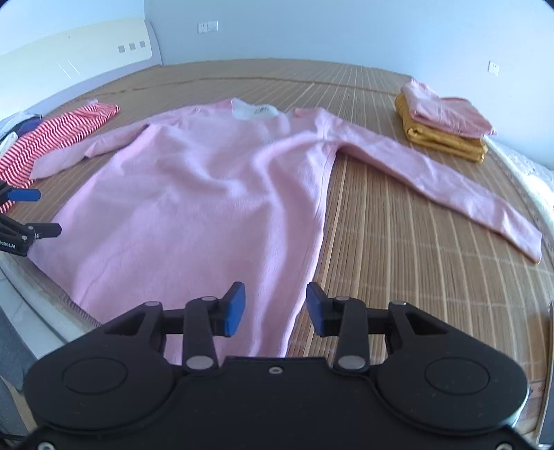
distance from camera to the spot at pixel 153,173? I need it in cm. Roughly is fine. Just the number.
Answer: 32
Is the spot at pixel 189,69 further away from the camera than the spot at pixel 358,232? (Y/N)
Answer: Y
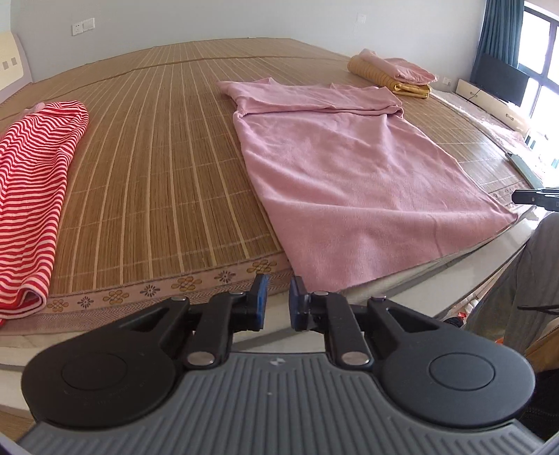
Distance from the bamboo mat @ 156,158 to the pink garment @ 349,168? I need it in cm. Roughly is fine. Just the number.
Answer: 25
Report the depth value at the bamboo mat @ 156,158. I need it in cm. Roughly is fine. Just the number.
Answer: 31
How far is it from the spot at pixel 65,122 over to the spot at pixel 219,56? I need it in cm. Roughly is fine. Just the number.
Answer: 71
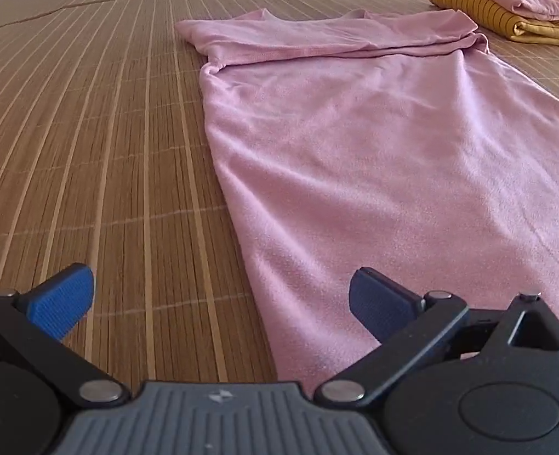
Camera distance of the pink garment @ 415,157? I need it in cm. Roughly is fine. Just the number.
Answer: 27
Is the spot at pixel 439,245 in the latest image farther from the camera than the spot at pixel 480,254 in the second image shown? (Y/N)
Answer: N
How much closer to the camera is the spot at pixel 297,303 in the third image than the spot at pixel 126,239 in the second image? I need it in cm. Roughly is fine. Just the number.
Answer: 3
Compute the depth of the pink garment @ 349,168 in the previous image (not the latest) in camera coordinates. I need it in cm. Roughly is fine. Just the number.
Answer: 31
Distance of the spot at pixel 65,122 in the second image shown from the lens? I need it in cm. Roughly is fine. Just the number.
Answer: 34
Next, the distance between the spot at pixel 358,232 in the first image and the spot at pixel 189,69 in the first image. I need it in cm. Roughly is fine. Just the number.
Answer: 151
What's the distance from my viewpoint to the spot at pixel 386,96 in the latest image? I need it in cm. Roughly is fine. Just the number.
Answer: 33
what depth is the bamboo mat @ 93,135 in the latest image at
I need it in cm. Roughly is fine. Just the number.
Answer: 29
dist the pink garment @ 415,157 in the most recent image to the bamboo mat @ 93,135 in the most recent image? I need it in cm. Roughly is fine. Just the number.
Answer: 24
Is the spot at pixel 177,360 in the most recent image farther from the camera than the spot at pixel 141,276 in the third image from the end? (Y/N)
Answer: N
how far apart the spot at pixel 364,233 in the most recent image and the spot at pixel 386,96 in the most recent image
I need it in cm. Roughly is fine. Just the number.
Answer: 17
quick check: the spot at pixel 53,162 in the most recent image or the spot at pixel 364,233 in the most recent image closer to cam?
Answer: spot at pixel 364,233 in the most recent image
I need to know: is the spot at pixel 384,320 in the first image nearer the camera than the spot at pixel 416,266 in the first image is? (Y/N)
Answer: Y
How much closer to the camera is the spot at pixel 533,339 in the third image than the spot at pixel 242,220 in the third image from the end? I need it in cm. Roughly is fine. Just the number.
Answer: 17
